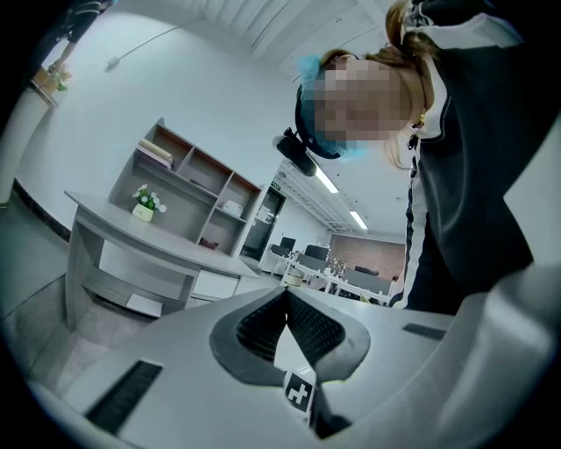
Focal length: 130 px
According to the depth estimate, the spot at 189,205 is 819 millimetres from the camera.
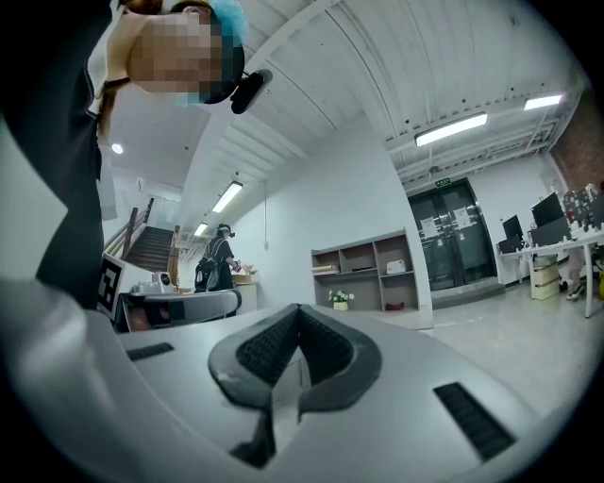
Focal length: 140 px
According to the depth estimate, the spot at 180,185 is 3034 millimetres from the camera.
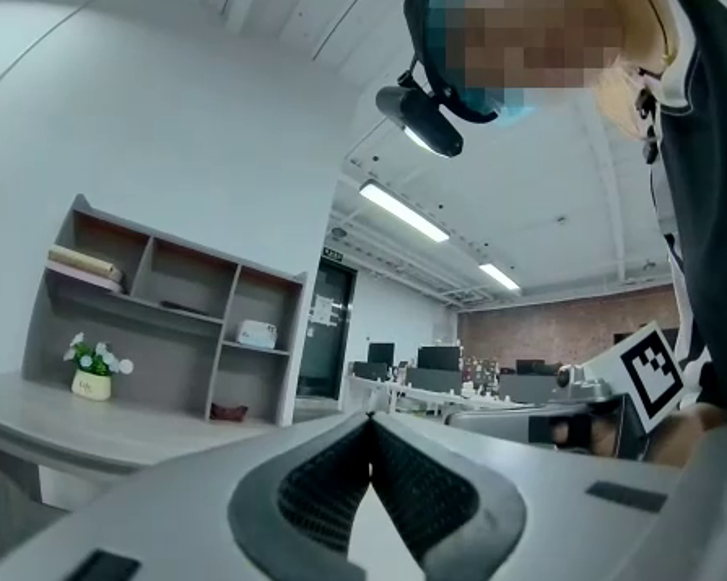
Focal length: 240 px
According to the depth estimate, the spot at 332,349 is 4262 millimetres from the camera.
